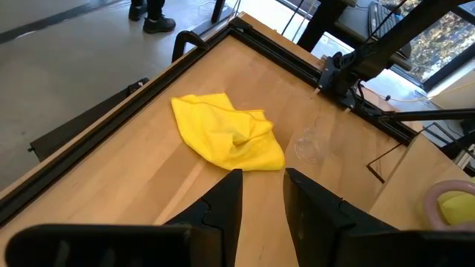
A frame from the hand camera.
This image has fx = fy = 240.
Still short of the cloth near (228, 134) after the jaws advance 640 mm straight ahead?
No
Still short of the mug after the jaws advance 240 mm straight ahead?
No
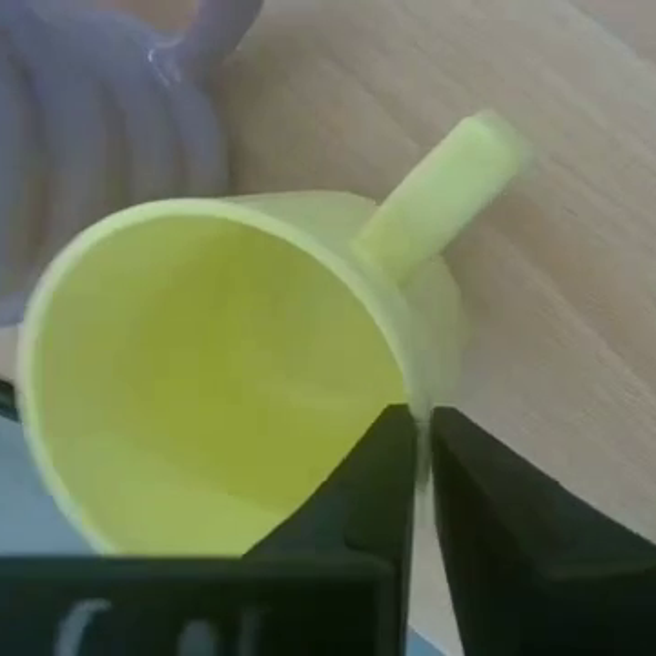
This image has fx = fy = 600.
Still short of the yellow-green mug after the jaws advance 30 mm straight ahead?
Yes
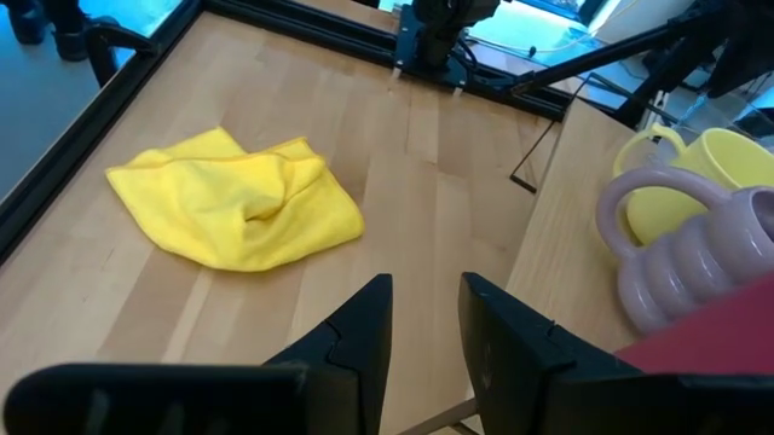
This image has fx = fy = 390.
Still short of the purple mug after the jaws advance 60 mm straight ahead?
Yes
